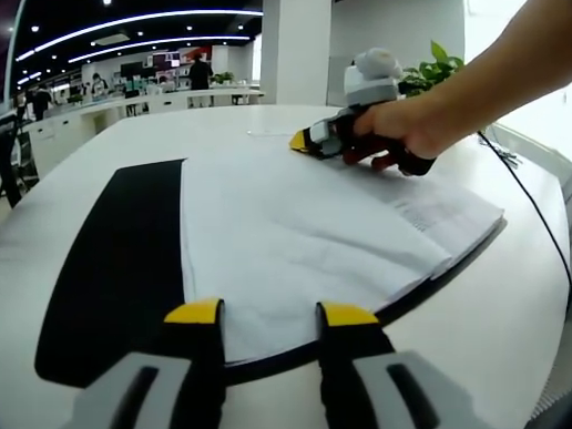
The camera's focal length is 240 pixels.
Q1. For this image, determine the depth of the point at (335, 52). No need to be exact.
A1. 310 cm

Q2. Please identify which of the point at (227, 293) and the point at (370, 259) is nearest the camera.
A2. the point at (227, 293)

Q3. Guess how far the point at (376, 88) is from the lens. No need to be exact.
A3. 22 cm

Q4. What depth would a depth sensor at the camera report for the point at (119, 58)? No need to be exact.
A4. 408 cm

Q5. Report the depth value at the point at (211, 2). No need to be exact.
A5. 312 cm

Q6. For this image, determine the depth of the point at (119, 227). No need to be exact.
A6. 17 cm

